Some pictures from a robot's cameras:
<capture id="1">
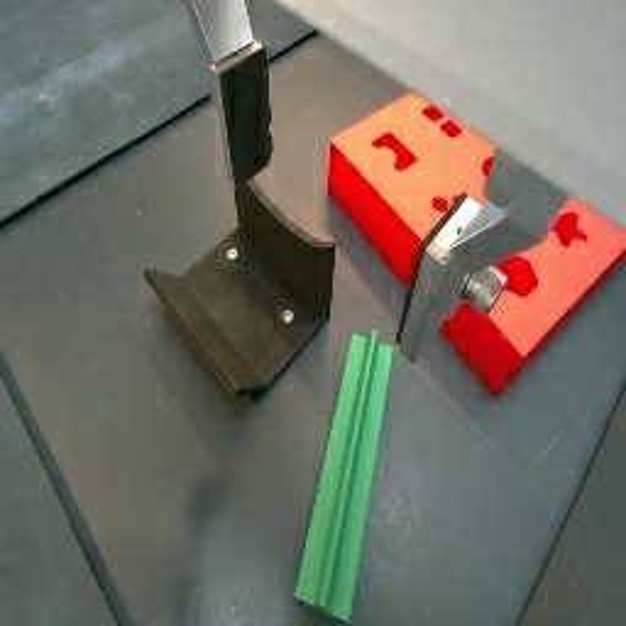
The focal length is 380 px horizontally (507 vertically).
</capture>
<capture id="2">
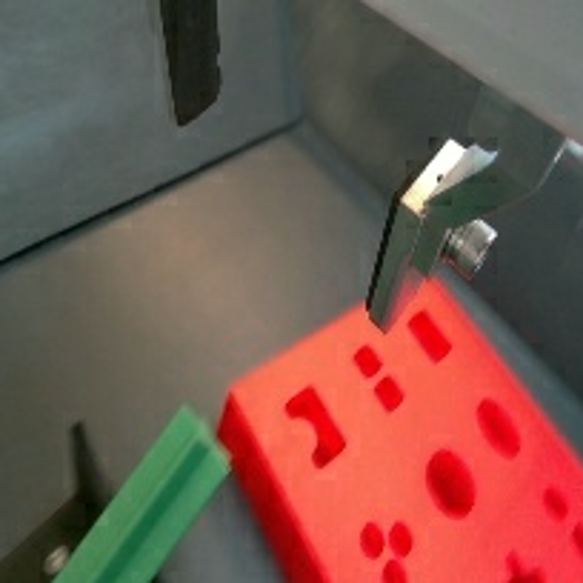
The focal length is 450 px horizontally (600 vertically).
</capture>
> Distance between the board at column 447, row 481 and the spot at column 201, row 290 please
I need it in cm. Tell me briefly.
Approximately 23.6 centimetres.
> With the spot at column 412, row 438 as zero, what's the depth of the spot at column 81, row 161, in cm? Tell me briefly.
5.9 centimetres more distance.
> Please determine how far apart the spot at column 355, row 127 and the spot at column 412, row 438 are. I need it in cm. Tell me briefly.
Close to 32.5 centimetres.
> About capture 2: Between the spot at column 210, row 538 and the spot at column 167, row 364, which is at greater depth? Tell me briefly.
That would be the spot at column 167, row 364.
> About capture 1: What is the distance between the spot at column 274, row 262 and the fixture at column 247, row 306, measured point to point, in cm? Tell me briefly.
My estimate is 4.2 centimetres.
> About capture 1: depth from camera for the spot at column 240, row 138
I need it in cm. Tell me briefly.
Roughly 16.1 centimetres from the viewpoint.
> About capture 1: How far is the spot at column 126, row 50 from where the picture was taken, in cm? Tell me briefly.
About 43.6 centimetres from the camera.
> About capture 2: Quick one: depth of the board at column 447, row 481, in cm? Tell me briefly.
34.8 centimetres.
